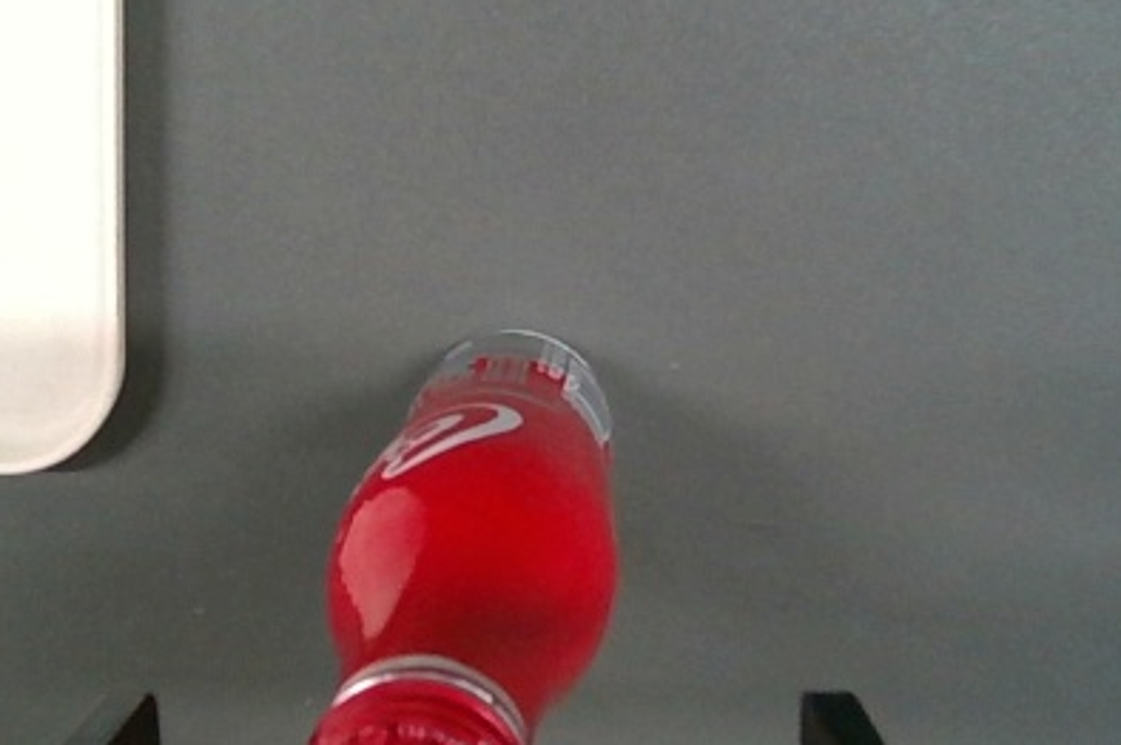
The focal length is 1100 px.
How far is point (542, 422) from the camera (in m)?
0.214
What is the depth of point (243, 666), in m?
0.318
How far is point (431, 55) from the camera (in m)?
0.285
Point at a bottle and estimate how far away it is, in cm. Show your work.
Location: (476, 558)
Opposite edges: (328, 596), (577, 679)
Apparent span = √((577 − 328)² + (679 − 596)²) = 262 px
Actual span ≈ 4.1 cm
Distance from the camera = focal length × actual span / apparent span = 1100 × 4.1 / 262 = 17.2 cm
